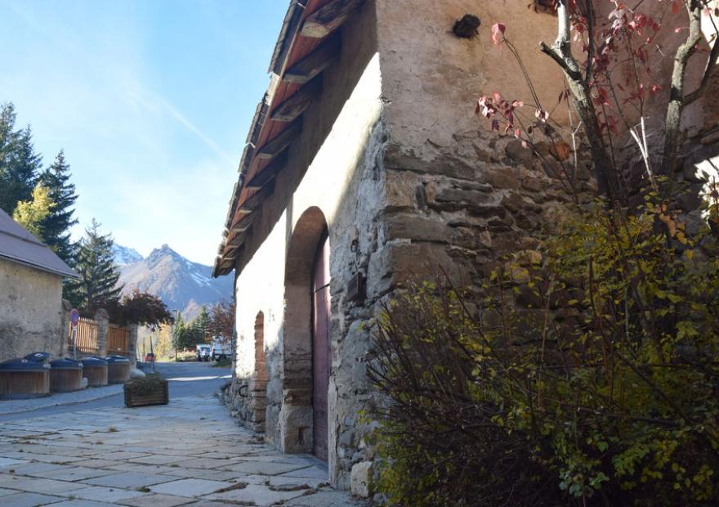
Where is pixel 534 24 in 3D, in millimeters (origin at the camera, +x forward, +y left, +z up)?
(4379, -1322, 1729)

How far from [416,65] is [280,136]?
7.33 ft

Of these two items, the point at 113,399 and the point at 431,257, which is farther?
the point at 113,399

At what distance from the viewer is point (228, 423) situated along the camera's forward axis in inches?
346

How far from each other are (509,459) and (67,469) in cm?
402

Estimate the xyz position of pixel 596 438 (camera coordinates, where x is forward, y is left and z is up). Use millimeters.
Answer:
(2008, -821, -640)

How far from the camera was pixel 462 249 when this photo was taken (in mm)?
3613

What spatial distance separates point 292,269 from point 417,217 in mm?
2699

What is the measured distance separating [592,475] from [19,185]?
108 feet

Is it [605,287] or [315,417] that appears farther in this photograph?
[315,417]

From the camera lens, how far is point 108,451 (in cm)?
587

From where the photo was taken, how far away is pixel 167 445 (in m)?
6.31

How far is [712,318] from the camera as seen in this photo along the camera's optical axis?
2148mm

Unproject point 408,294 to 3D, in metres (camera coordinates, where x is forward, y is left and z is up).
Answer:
(3.23, -0.28, -0.23)

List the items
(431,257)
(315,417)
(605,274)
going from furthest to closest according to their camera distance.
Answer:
1. (315,417)
2. (431,257)
3. (605,274)

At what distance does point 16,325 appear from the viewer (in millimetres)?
16047

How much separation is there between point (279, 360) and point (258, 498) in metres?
2.51

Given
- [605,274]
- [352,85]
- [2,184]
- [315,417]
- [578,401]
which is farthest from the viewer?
[2,184]

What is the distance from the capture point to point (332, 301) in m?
4.45

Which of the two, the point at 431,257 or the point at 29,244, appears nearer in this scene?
the point at 431,257

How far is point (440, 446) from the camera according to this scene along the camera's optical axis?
2.49 metres

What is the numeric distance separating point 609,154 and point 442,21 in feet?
4.97

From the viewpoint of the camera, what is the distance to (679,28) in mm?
3725
